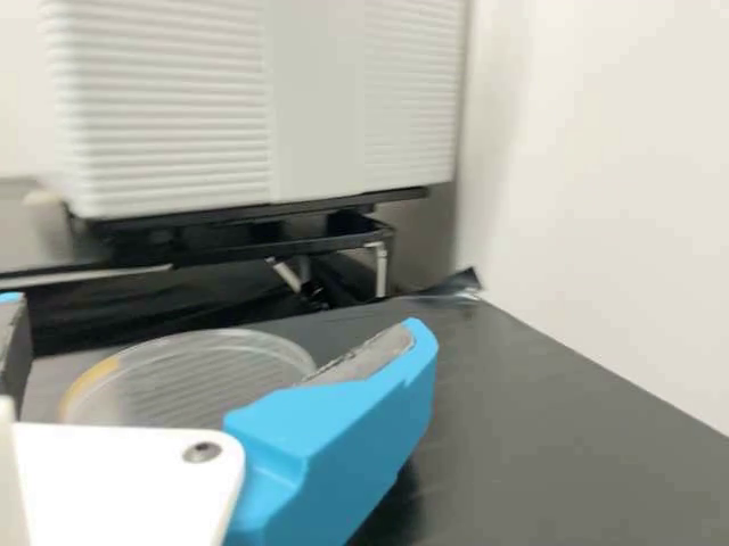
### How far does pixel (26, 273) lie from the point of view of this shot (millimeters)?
363 mm

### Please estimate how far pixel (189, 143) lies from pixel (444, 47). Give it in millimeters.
220 mm

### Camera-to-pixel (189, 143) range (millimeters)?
331 mm

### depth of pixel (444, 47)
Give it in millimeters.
416 mm

